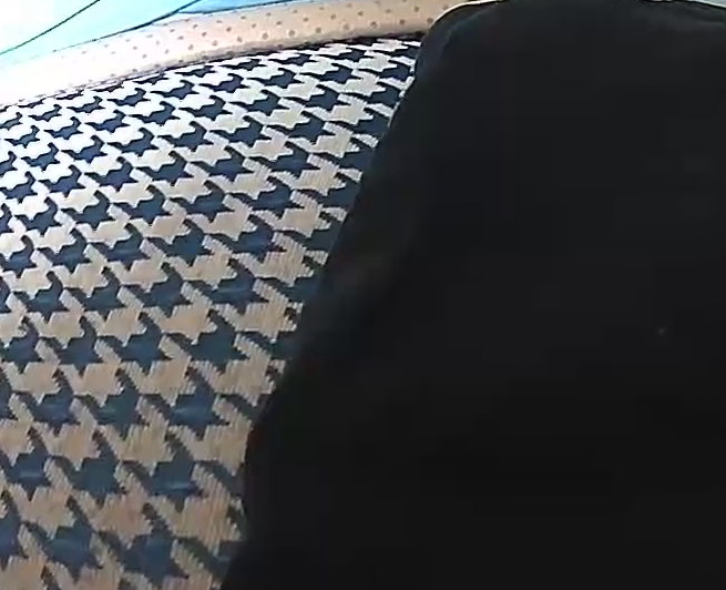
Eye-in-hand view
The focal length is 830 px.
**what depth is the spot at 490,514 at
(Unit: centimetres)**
approximately 16.0 centimetres

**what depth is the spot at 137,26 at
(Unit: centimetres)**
approximately 41.9 centimetres

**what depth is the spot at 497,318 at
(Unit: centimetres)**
approximately 19.0 centimetres

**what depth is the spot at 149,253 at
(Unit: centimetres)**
approximately 27.9 centimetres

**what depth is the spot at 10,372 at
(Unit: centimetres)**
approximately 25.3 centimetres

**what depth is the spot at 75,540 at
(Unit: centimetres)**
approximately 20.1 centimetres

